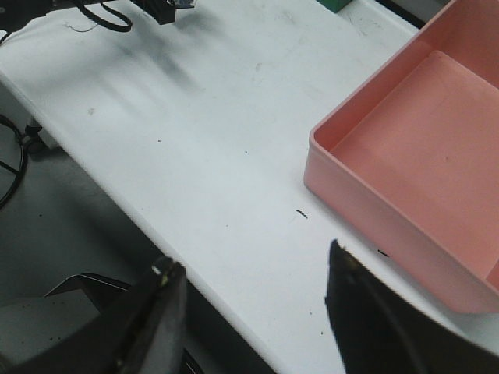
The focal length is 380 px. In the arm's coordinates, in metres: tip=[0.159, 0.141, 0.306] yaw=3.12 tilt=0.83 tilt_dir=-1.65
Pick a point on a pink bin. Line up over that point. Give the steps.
Pink bin: pixel (402, 161)
Spot straight below the gripper: (236, 347)
Error right in the picture ≈ 0.202 m
Error up in the picture ≈ 0.205 m
Picture right, in the arm's axes = (cos(yaw), sin(yaw)) = (cos(3.12), sin(3.12)) = (-1.000, 0.022)
Picture up, in the arm's axes = (-sin(yaw), cos(yaw)) = (-0.022, -1.000)
Move = error right * picture right + error up * picture up = 0.202 * (-1.000, 0.022) + 0.205 * (-0.022, -1.000) = (-0.207, -0.201) m
New position = tip + move = (0.159, 0.141) + (-0.207, -0.201) = (-0.048, -0.060) m
Length of the move = sqrt((-0.207)^2 + (-0.201)^2) = 0.289 m
Already lined up (within 0.02 m)? 0.289 >= 0.02, so no
